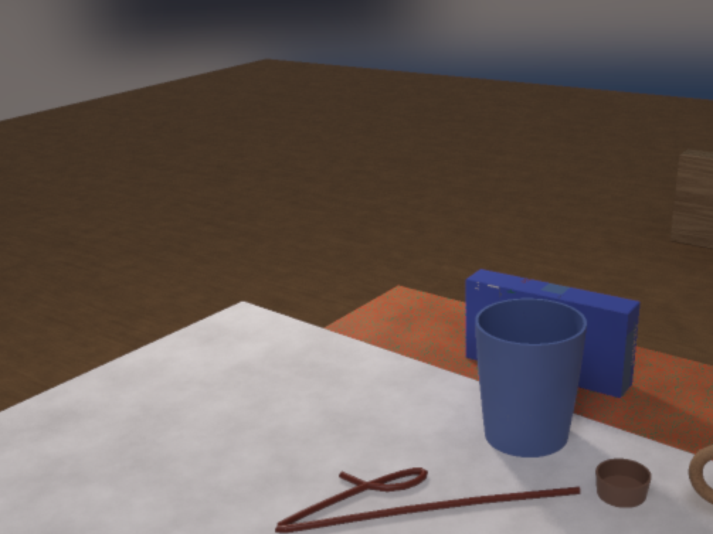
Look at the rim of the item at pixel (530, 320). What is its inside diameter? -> Roughly 8 centimetres.
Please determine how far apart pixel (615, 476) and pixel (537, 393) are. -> Roughly 9 centimetres.
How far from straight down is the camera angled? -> Roughly 68°.
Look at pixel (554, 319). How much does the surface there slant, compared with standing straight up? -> Roughly 3°.
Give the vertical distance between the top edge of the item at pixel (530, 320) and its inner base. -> Roughly 11 centimetres.
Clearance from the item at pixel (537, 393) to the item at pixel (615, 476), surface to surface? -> Roughly 5 centimetres.
